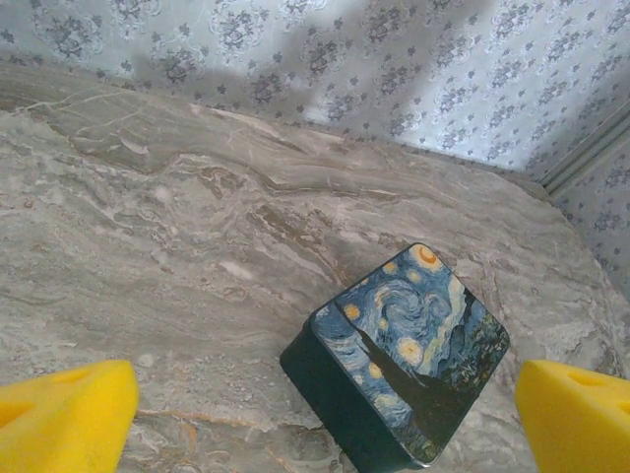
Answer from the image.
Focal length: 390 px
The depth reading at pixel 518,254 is 24 in.
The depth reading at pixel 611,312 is 24 in.
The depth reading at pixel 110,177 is 15 in.
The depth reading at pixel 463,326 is 13 in.
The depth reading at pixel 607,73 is 25 in.
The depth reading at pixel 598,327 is 22 in.
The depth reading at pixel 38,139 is 14 in.
